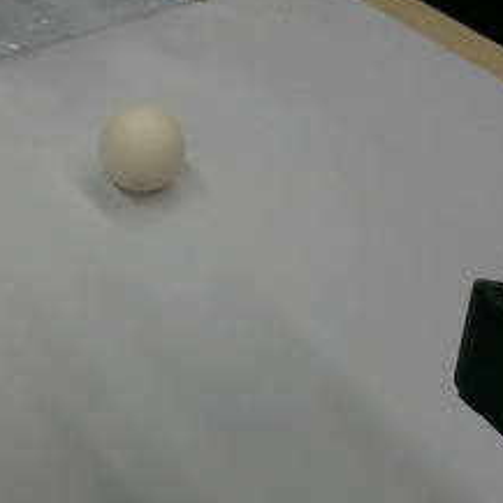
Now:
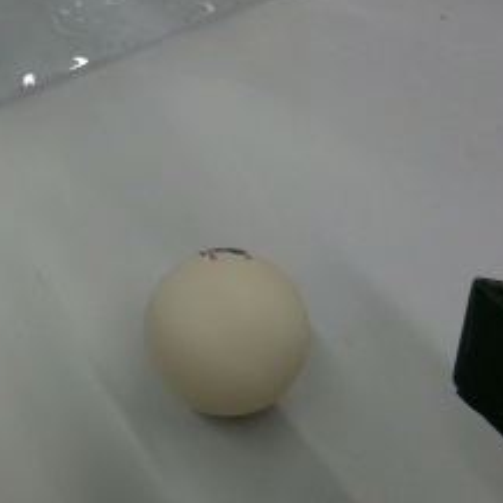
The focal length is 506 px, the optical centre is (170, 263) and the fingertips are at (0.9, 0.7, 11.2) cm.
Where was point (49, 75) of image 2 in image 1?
[36, 43]
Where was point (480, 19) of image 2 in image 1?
[309, 24]
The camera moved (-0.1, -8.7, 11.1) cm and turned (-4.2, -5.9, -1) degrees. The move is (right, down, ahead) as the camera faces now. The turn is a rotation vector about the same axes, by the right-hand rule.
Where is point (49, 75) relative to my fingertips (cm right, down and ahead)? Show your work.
Same point in image 1: (36, 43)
Lens distortion: small
With the camera's turn undone = (36, 43) rotated by (4.2, 5.9, 1) degrees = (91, 1)
Shift in y = 1 - 75 = -74 px
Pixels from centre = 1 - 263 = -262 px
Depth = (focal length × move down - pixels from centre × move ahead) / shift = (506 × (-8.7) - (-262) × 11.1) / (-74) = (-4402.2 - (-2908.2)) / (-74) = -1494 / (-74) = 20.2 cm
Right of the camera = (x - centre x) × depth / focal length = (49 - 170) × 20.2 / 506 = -4.8 cm
Down from the camera = (y - centre y) × depth / focal length = (75 - 263) × 20.2 / 506 = -7.5 cm
Offset = (right, down, depth) - fingertips = (-4.8, -7.5, 20.2) - (0.9, 0.7, 11.2) = (-5.7, -8.2, 9.0) cm
Between the fingers? no
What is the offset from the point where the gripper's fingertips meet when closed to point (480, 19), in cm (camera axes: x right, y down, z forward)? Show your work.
Same point in image 1: (309, 24)
Lens distortion: small
With the camera's turn undone = (309, 24) rotated by (4.2, 5.9, 1) degrees = (379, -30)
Shift in x = 379 - 480 = -101 px
Pixels from centre = 379 - 170 = 209 px
Depth = (focal length × move right - pixels from centre × move ahead) / shift = (506 × (-0.1) - 209 × 11.1) / (-101) = (-50.6 - 2319.9) / (-101) = -2370.5 / (-101) = 23.5 cm
Right of the camera ≈ 14.6 cm
Down from the camera ≈ -11.5 cm
Offset = (right, down, depth) - fingertips = (14.6, -11.5, 23.5) - (0.9, 0.7, 11.2) = (13.7, -12.2, 12.3) cm
Between the fingers? no
